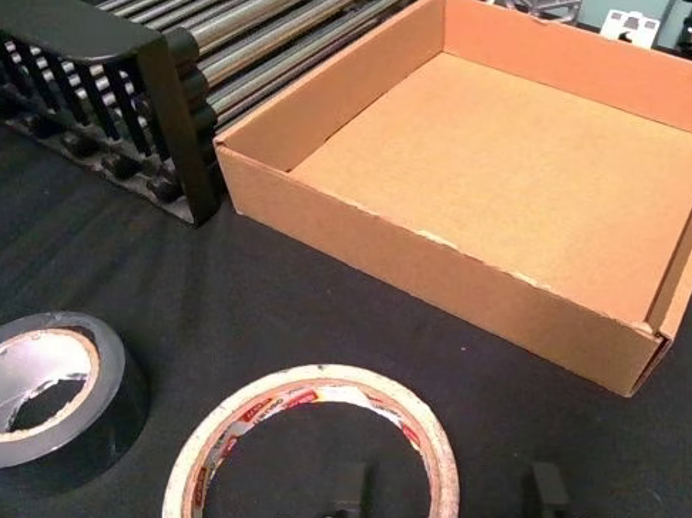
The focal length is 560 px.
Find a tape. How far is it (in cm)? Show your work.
Position in the image: (42, 350)
Endpoints: (59, 312), (59, 491)
Span in the image = 491 - 312 = 179 px
Physical span ≈ 6.2 cm
Distance = focal length × physical span / span in the image = 560 × 6.2 / 179 = 19.4 cm
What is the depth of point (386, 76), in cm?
33.5
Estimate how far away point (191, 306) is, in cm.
23.5
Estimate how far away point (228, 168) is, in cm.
25.0
